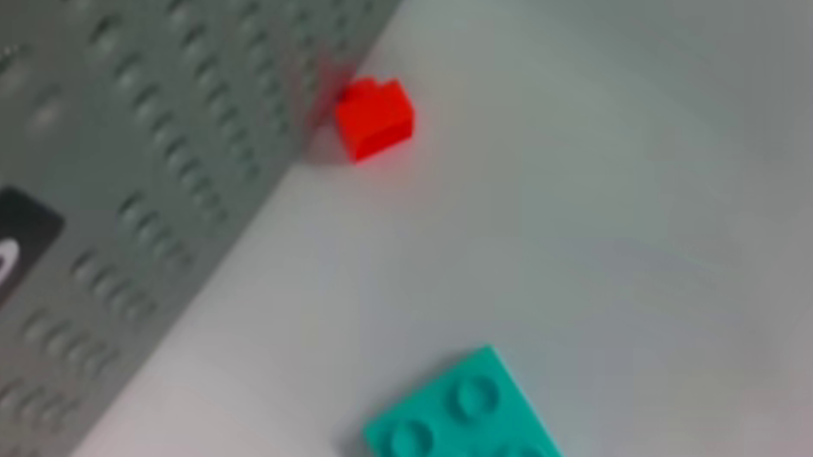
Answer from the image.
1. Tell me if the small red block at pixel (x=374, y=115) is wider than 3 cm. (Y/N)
N
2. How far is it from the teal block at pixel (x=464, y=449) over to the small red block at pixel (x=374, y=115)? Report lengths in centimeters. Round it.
7 cm
